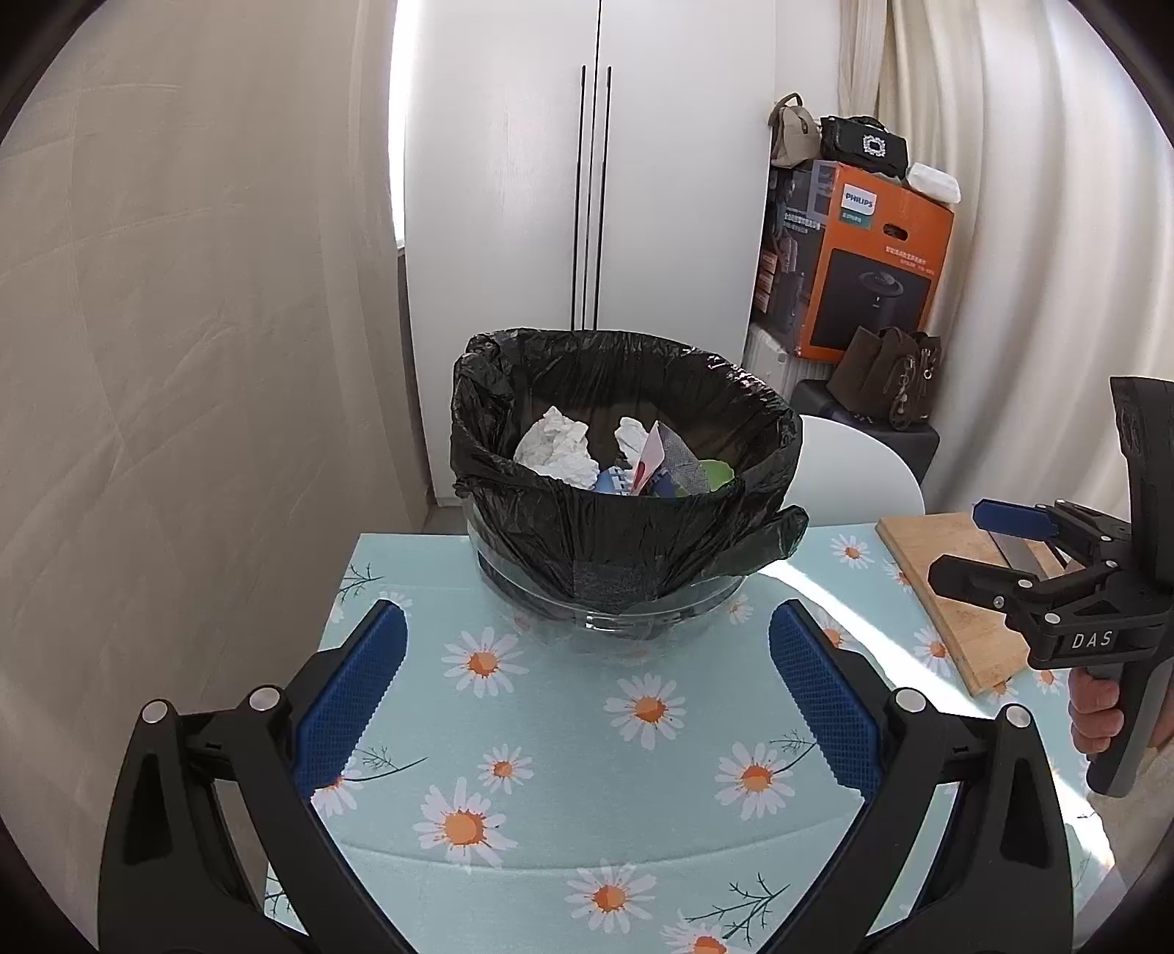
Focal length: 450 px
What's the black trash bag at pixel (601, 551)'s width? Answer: approx. 18.9 centimetres
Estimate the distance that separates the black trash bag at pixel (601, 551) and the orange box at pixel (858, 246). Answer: approx. 107.6 centimetres
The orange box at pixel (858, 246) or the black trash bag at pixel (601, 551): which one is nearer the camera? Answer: the black trash bag
